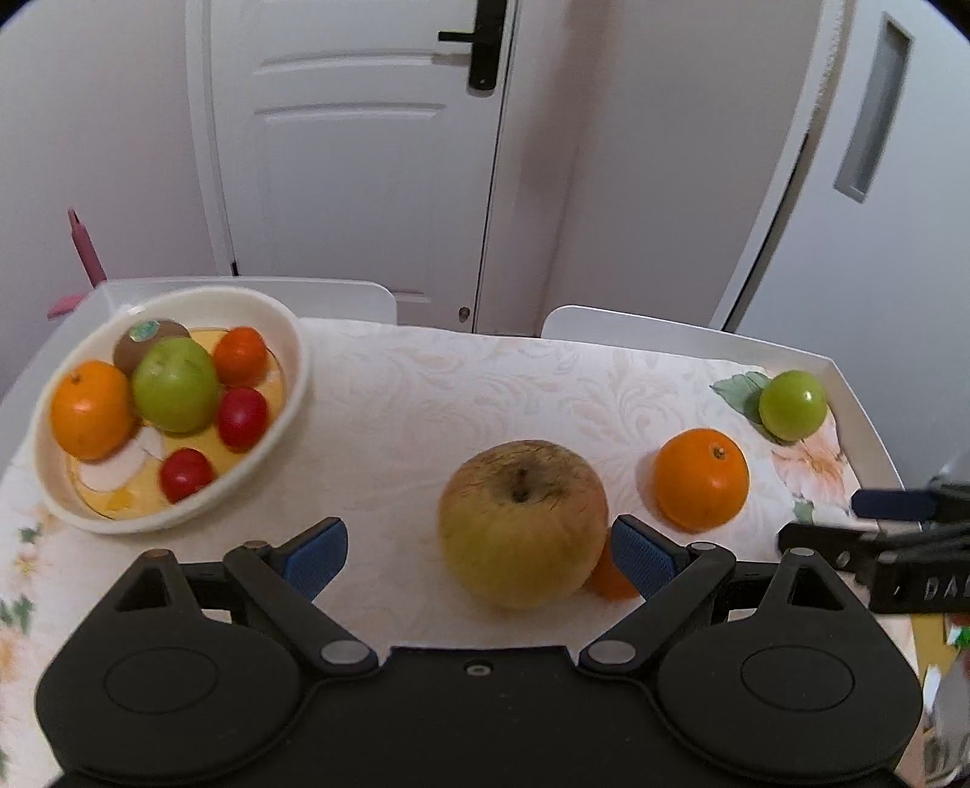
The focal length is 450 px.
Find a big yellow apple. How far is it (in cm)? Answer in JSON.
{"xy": [522, 522], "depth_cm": 16.0}
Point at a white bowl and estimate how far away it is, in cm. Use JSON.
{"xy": [291, 388], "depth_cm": 24.1}
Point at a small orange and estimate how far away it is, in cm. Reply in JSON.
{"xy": [607, 579], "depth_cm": 18.7}
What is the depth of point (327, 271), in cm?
121.2
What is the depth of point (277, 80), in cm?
78.2
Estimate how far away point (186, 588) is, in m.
0.071
